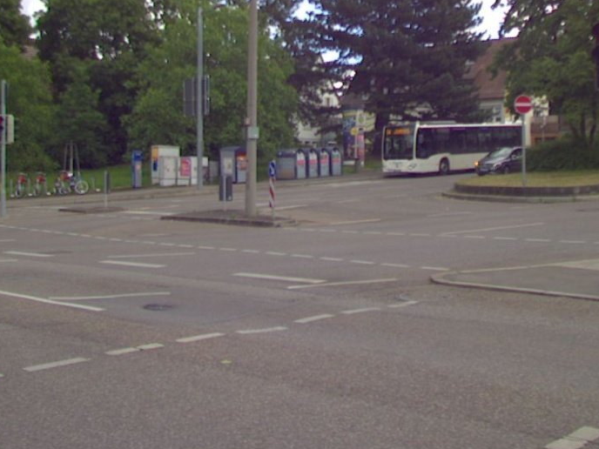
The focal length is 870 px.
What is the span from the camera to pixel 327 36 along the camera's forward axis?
67357 millimetres

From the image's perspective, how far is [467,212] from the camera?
71.5 feet

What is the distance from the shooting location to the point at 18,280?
10970 millimetres

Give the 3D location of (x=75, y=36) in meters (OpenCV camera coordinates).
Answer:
(-15.57, -12.70, 59.63)

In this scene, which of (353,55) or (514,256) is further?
(353,55)

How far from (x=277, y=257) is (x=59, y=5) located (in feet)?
169

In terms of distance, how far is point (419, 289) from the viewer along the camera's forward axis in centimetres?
976

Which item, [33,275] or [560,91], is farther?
[560,91]

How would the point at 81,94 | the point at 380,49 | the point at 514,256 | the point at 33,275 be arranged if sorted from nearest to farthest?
the point at 33,275 → the point at 514,256 → the point at 81,94 → the point at 380,49

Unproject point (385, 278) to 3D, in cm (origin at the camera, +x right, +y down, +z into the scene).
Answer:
(105, 63, 1073)

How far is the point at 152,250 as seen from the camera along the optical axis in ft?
48.7

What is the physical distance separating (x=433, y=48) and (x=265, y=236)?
150 ft

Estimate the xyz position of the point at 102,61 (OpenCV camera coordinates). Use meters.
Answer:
(-13.04, -10.49, 56.87)

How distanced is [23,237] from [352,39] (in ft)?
141

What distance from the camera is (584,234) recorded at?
15.0m

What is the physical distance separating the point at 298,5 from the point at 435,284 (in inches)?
2553

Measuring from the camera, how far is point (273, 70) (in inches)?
1911

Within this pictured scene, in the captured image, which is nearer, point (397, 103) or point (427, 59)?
point (427, 59)

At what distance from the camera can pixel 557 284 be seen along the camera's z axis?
9937mm

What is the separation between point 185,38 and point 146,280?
1559 inches

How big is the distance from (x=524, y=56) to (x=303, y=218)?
19.9m

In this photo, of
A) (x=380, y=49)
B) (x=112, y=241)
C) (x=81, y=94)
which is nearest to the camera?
(x=112, y=241)

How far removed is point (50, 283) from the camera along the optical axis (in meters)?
10.6
